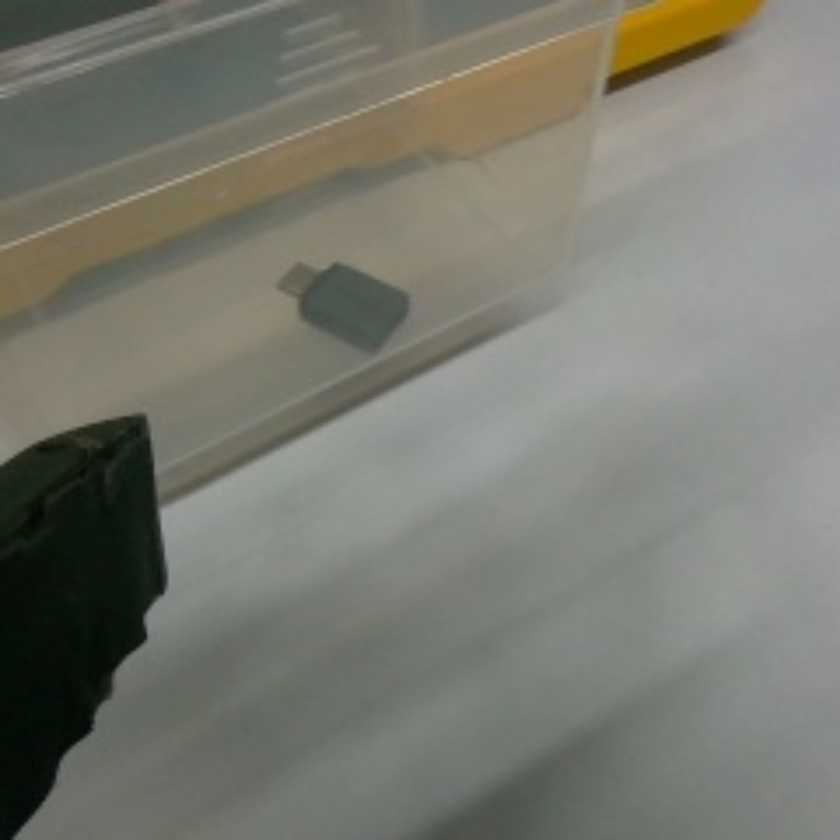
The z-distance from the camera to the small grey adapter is 149 millimetres.
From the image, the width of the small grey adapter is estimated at 14 millimetres.
